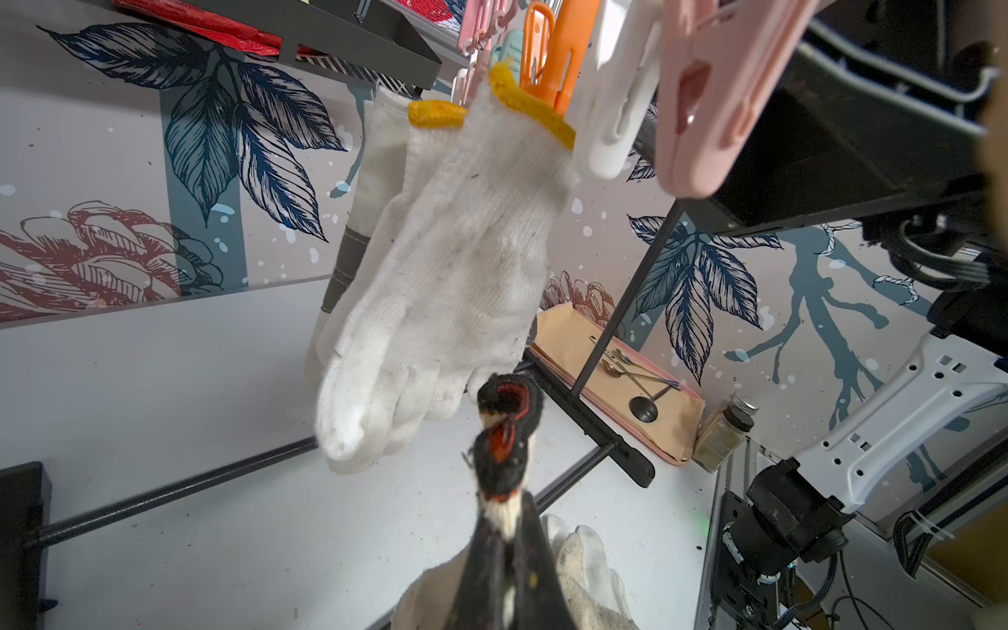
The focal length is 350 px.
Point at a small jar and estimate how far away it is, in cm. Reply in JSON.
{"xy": [726, 432], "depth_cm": 57.4}
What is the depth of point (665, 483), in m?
0.540
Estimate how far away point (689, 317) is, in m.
0.762
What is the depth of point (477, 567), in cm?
6.9
